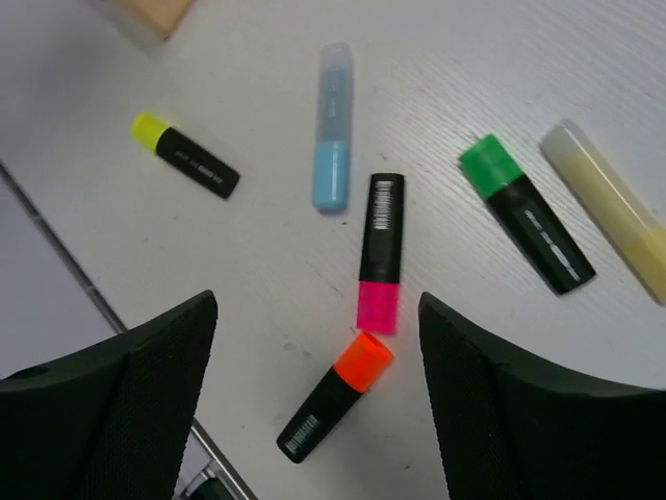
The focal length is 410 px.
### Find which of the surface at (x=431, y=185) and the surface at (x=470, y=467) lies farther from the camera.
Comparing how far the surface at (x=431, y=185) and the surface at (x=470, y=467) are from the camera, the farther is the surface at (x=431, y=185).

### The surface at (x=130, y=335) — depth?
The z-distance from the camera to the surface at (x=130, y=335) is 101 mm.

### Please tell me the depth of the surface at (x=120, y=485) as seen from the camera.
The depth of the surface at (x=120, y=485) is 84 mm.

